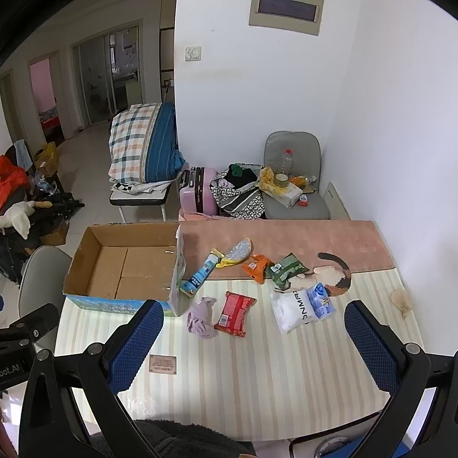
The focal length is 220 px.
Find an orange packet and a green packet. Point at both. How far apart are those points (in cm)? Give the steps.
Orange packet: pixel (257, 267), depth ≈ 61.8 cm
Green packet: pixel (288, 270), depth ≈ 62.3 cm
Difference in the image plane ≈ 9.1 cm
Depth difference = 62.3 − 61.8 = 0.5 cm
Distance = √(difference in the image plane² + depth difference²) = √(9.1² + 0.5²) = 9.1 cm
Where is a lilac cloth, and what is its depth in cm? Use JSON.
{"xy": [200, 317], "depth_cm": 50.8}
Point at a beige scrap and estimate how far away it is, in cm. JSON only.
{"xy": [401, 299], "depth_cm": 61.3}
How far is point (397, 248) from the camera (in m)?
0.72
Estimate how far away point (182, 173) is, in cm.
132.7
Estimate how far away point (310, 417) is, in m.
0.39
